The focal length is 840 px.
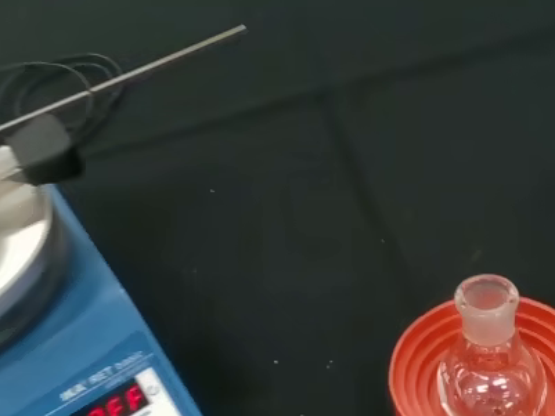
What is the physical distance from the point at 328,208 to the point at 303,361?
0.402ft

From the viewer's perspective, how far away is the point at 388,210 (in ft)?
1.762

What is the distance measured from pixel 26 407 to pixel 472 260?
0.259m

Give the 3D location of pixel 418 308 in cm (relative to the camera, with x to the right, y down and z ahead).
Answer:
(8.0, 5.8, 47.6)

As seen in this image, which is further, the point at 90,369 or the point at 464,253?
the point at 464,253

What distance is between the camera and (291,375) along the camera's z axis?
0.459m

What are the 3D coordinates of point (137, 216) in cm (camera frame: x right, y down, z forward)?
(-9.5, 0.6, 57.8)

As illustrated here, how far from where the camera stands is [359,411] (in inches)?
17.09

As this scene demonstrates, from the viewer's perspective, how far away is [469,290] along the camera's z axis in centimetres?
35.7

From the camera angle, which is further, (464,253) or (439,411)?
(464,253)

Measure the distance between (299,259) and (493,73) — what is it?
218 mm

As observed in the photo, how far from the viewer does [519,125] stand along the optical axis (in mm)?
574

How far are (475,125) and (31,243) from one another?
0.309 meters

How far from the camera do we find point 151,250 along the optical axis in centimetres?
55.1

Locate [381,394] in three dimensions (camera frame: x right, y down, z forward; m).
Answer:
(0.055, 0.098, 0.439)

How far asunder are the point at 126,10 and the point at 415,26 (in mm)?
268

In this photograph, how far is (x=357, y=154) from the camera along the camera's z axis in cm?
58.4

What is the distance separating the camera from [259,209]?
1.838 ft

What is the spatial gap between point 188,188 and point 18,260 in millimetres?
176

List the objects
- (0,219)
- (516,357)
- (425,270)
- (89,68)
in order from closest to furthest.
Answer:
(516,357), (0,219), (425,270), (89,68)

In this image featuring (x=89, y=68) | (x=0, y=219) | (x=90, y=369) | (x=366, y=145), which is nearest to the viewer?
(x=90, y=369)

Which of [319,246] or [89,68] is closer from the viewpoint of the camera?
[319,246]

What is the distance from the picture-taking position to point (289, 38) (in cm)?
70.3
